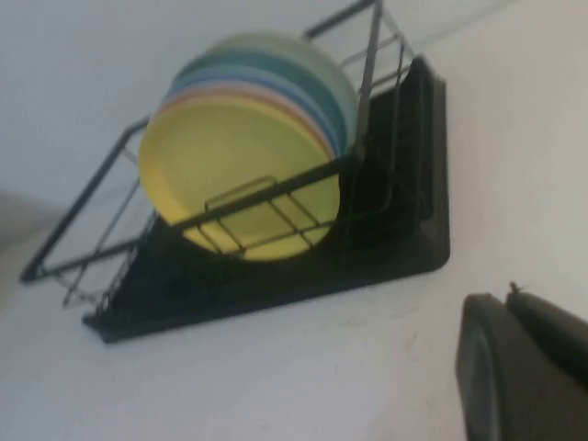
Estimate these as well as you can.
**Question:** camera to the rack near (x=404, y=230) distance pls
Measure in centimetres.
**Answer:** 42.5 cm.

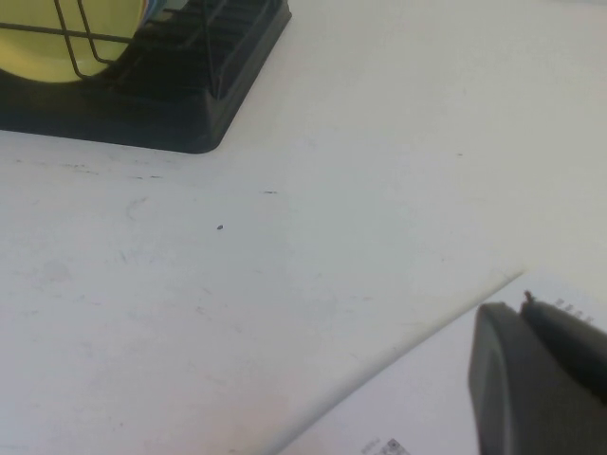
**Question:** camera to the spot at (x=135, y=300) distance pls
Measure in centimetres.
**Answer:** 29.9 cm.

